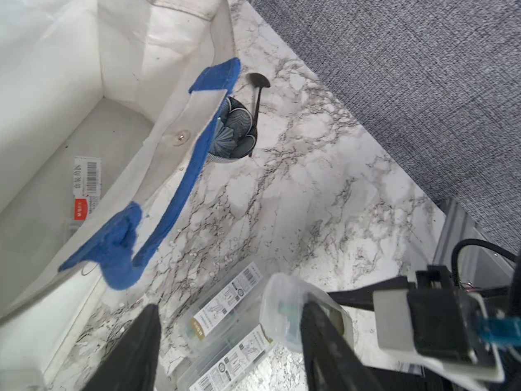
how far till the fingertips are even with the bag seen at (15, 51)
Use m. Round it.
0.21
Aligning with the bag. Lateral correction? Vertical correction, in m? Round it. Use signs: + is right and down.
(-0.19, -0.06)
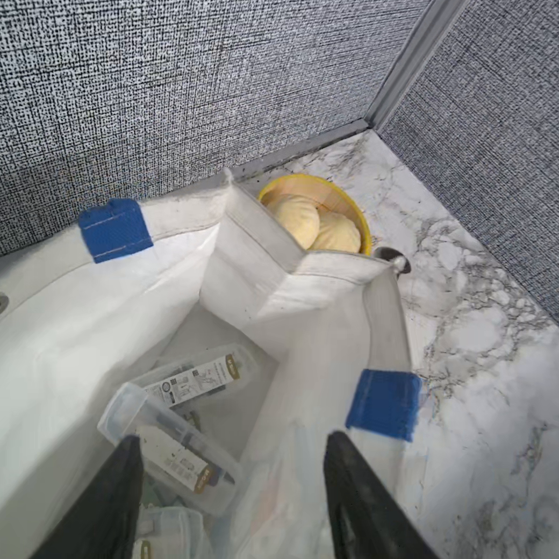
how far till the fingertips are even with the bag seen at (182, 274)
Use m. Round it.
0.19
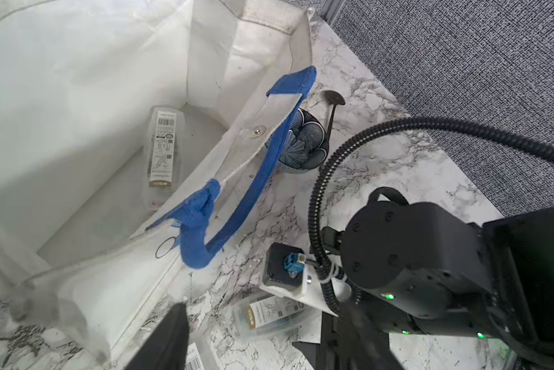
how far till the fingertips are even with the bag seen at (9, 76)
Use m. Round it.
0.16
